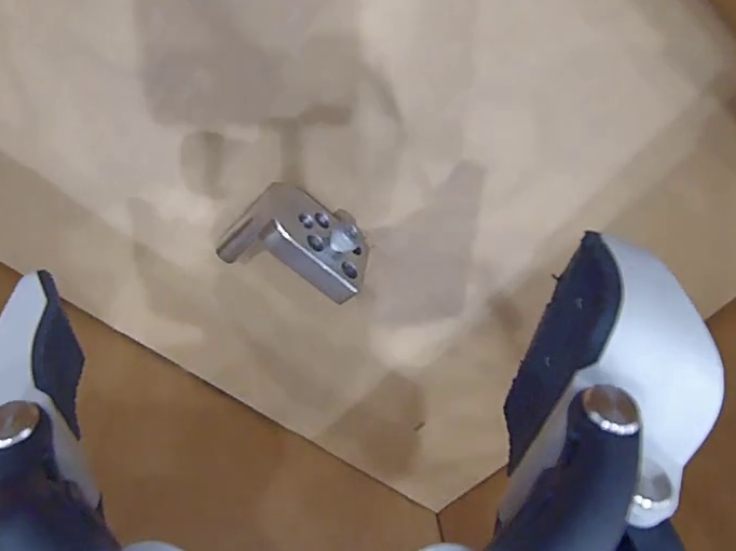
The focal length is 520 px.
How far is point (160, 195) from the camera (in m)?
0.180
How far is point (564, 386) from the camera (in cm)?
8.6
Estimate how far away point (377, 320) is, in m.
0.203
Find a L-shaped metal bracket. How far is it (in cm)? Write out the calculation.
Position in the image: (298, 242)
Edges: (240, 216), (366, 263)
Apparent span = sqrt((366 - 240)**2 + (263 - 216)**2) = 134 px
Physical span ~ 4.5 cm
Depth = focal length * physical span / apparent span = 520 * 4.5 / 134 = 17.5 cm
